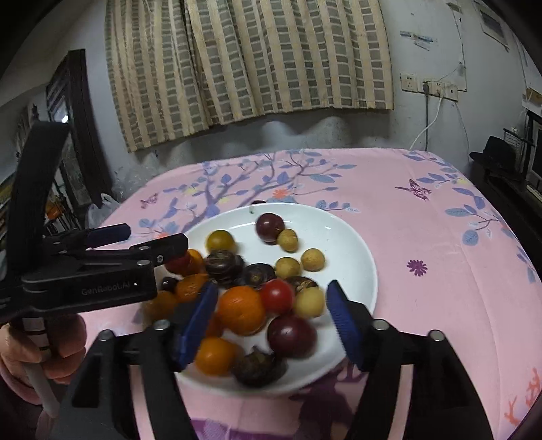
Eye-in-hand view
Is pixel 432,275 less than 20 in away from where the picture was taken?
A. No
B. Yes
B
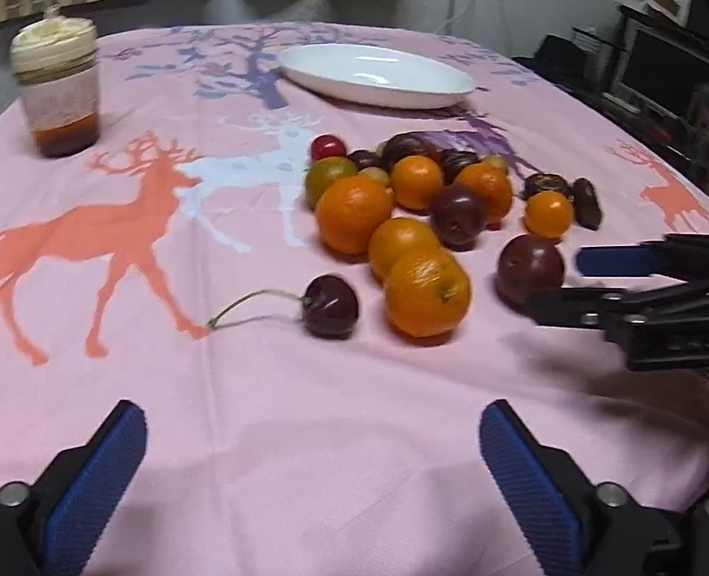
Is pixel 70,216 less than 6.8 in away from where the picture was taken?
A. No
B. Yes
A
